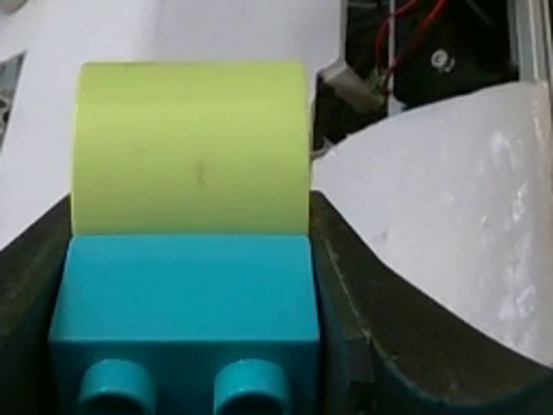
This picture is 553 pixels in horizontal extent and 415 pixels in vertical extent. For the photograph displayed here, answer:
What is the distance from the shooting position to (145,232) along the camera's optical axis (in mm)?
111

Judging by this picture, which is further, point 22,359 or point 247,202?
point 247,202

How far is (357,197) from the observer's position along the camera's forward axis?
1.551 ft

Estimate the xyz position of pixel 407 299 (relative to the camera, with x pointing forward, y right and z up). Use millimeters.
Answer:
(96, 14, -10)

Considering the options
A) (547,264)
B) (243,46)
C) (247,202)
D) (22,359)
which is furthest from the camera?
(243,46)

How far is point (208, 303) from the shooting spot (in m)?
0.102

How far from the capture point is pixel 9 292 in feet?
0.309

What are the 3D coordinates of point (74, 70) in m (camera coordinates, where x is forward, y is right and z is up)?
(0.728, -0.177, 0.120)

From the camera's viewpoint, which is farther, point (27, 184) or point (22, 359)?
point (27, 184)

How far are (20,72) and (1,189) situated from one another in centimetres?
12.7

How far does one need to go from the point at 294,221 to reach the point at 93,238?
0.026 m

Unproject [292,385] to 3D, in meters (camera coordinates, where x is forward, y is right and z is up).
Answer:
(0.102, 0.002, -0.020)

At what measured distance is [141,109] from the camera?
4.37 inches

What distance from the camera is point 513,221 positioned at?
1.315ft

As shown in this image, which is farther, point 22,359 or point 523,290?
point 523,290

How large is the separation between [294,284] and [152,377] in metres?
0.020

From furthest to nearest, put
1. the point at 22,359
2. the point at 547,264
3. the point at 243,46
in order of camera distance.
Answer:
the point at 243,46, the point at 547,264, the point at 22,359

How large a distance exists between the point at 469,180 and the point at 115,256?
336 millimetres

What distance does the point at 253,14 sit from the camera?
595 mm

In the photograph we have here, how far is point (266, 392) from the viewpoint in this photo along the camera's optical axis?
0.096 m

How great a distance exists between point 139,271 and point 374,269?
0.095 feet

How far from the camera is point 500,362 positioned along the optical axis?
8.0 centimetres

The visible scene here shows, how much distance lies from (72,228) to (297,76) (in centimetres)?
3.7
